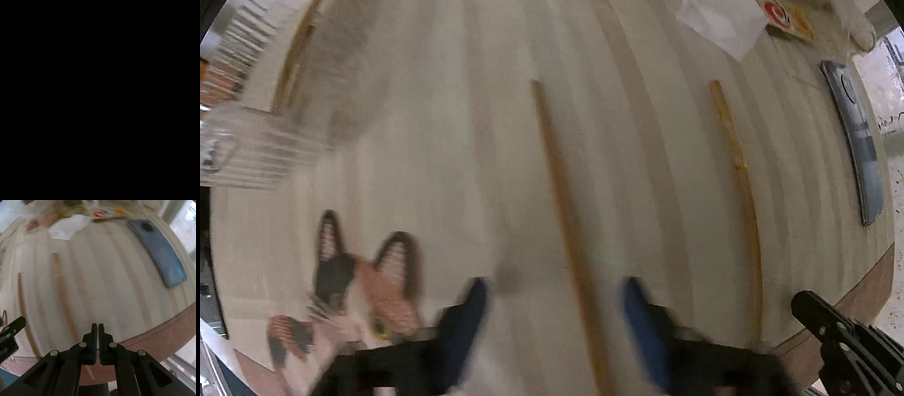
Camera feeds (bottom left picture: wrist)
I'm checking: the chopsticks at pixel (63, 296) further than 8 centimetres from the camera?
Yes.
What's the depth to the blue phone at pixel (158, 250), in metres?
The depth is 0.130 metres.
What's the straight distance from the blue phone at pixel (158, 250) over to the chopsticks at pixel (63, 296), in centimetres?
Looks like 18.9 centimetres.
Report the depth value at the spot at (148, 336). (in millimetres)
About 125 millimetres from the camera.
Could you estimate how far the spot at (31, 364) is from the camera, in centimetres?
It's about 12.7 centimetres away.
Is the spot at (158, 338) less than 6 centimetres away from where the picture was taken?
No.
